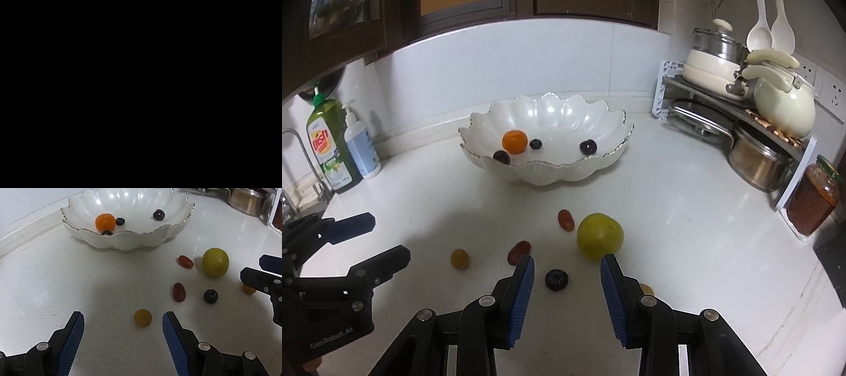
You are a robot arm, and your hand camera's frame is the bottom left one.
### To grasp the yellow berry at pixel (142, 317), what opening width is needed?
2.2 cm

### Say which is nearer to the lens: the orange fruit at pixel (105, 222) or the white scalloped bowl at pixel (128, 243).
the white scalloped bowl

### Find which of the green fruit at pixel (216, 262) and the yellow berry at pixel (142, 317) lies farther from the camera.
the green fruit

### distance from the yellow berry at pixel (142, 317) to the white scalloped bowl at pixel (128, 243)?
12.0 cm

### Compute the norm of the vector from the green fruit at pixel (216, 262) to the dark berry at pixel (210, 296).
5.5 cm

